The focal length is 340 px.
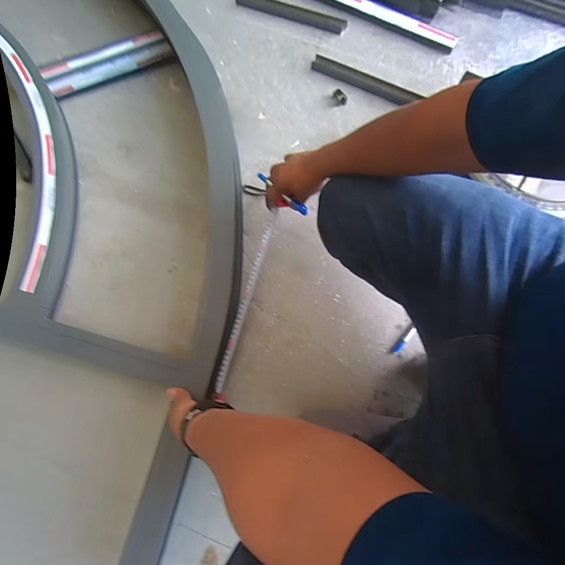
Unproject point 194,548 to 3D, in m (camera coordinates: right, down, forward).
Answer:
(-0.151, 0.458, 0.582)

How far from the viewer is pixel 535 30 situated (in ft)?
3.063

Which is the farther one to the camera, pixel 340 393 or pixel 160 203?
pixel 160 203

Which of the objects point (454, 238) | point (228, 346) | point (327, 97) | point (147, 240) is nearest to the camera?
point (454, 238)

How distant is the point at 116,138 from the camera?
842mm

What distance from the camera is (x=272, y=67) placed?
0.899m

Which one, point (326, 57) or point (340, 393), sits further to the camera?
point (326, 57)

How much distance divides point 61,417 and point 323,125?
34.02 inches

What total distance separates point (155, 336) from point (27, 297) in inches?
9.92

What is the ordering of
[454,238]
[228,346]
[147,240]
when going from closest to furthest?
[454,238] < [228,346] < [147,240]

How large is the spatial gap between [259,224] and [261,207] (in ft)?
0.134

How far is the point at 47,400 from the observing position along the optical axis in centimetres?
65.9

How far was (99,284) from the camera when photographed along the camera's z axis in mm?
721

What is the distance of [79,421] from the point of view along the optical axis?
2.118 ft

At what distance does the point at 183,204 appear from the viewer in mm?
777

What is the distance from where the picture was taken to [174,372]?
0.602m

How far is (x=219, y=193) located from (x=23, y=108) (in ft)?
1.571

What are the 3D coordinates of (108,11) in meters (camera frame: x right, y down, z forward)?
(-0.497, -0.773, 0.965)

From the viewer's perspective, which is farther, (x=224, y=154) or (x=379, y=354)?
(x=224, y=154)

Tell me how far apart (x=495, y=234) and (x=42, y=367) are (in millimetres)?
814

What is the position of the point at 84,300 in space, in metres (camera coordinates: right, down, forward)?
(-0.413, 0.037, 0.704)

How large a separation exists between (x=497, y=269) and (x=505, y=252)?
0.026m

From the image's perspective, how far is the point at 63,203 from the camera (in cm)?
74.3
